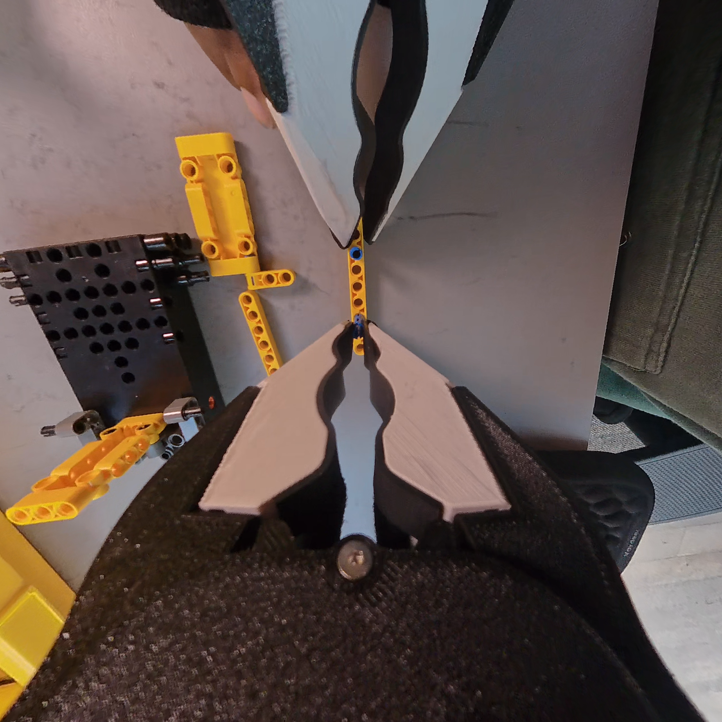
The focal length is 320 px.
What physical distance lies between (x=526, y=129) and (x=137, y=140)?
171mm

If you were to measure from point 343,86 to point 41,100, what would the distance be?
138 mm

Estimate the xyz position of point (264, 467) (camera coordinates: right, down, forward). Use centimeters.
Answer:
(-2.2, 2.4, 7.2)

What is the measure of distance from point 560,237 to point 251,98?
5.85 inches

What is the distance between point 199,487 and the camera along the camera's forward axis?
68mm

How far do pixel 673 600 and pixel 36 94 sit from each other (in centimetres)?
227.5

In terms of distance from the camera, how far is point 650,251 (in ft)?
0.496

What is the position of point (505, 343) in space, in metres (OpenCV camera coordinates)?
(0.082, -0.009, 0.178)

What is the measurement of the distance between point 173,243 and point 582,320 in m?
0.209

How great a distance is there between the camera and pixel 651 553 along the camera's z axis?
1271 millimetres

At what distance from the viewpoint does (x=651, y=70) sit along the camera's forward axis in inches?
5.42

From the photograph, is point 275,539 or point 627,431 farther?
point 627,431

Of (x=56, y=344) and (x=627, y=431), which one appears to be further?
(x=627, y=431)

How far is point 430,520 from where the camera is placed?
6.7 centimetres

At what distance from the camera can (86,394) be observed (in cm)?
15.3

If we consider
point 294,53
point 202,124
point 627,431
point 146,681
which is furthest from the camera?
point 627,431

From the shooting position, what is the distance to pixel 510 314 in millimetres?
171

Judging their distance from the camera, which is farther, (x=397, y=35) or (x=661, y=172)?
(x=661, y=172)

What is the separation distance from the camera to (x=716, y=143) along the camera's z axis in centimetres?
12.2

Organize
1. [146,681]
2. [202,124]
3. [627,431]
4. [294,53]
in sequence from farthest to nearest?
[627,431] → [202,124] → [294,53] → [146,681]

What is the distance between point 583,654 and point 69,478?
0.164 meters

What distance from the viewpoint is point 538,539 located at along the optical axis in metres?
0.059

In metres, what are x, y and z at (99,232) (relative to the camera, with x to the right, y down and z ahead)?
(-0.123, -0.060, 0.150)
